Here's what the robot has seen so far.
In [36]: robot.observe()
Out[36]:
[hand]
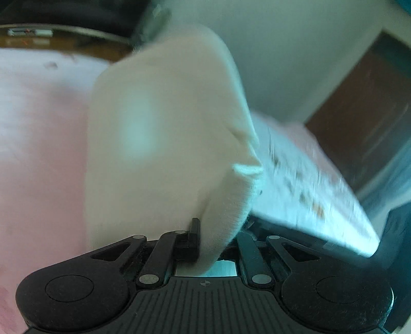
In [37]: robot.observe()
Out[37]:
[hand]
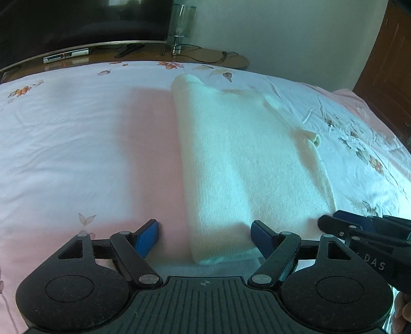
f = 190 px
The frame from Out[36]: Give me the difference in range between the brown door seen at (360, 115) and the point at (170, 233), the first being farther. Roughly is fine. ~112 cm
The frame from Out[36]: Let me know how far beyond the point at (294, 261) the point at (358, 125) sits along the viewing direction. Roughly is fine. ~118 cm
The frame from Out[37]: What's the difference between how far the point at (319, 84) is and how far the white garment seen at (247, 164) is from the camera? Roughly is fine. ~111 cm
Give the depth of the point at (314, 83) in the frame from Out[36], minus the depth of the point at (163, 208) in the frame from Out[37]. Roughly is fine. 128 cm
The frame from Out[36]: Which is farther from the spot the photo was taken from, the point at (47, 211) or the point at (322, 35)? the point at (322, 35)
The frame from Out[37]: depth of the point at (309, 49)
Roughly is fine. ~106 cm
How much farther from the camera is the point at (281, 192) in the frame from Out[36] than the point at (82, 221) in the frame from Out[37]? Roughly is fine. 25 cm
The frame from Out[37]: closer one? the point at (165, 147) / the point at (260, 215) the point at (260, 215)
